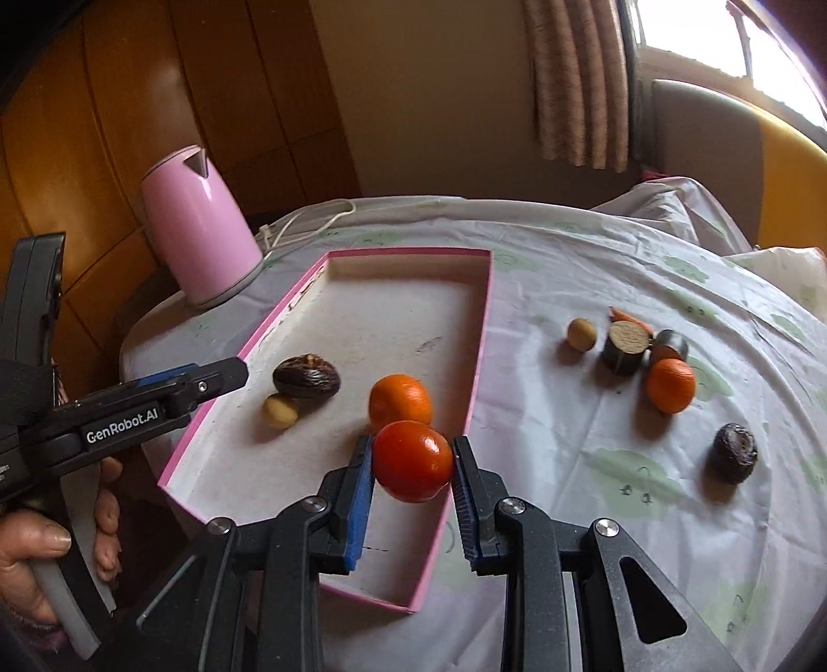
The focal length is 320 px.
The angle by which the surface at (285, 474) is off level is 1°.
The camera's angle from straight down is 49°.
